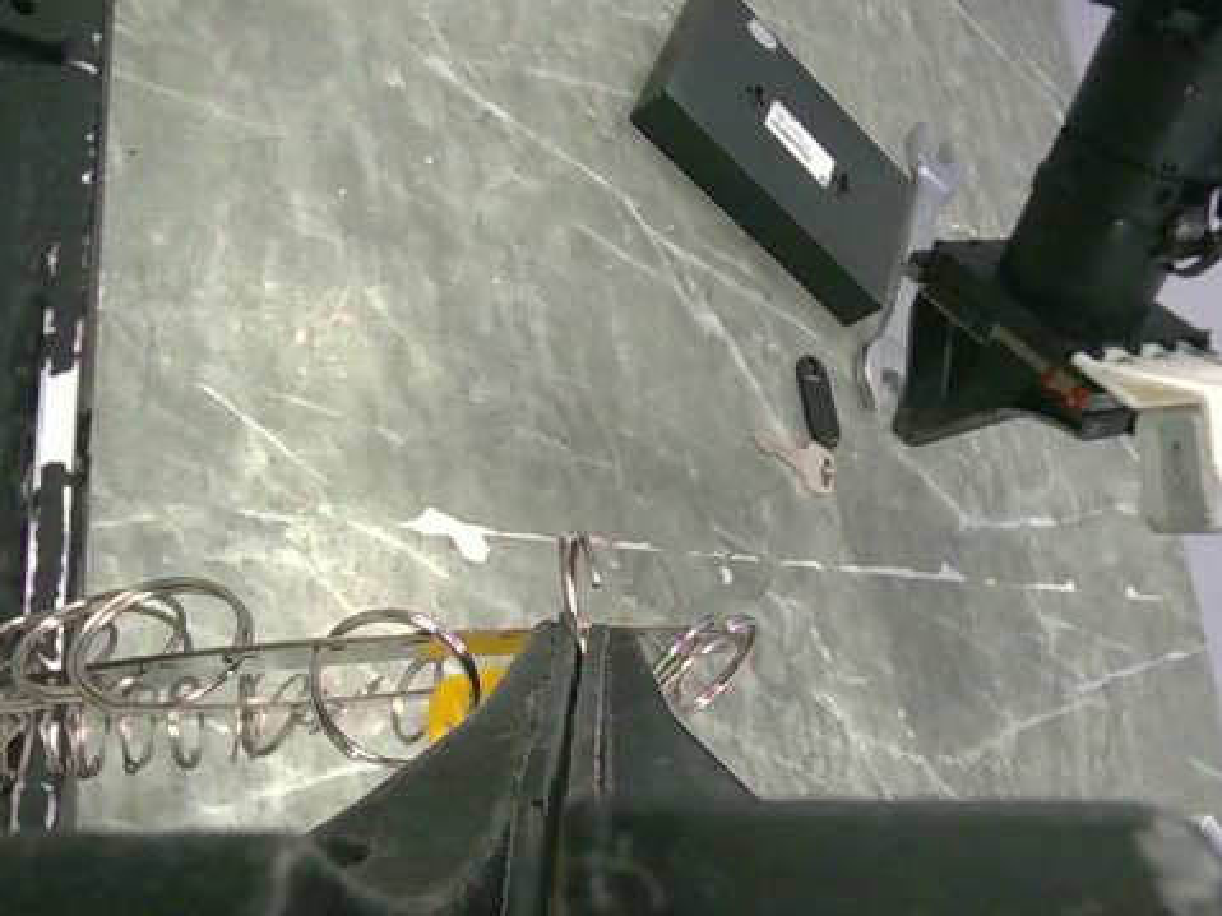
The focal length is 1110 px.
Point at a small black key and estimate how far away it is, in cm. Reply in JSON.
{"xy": [817, 406], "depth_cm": 54.3}
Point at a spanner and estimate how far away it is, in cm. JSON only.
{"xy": [940, 177], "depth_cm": 67.9}
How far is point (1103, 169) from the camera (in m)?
0.366
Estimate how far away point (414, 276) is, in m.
0.415
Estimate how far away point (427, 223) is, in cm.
42.6
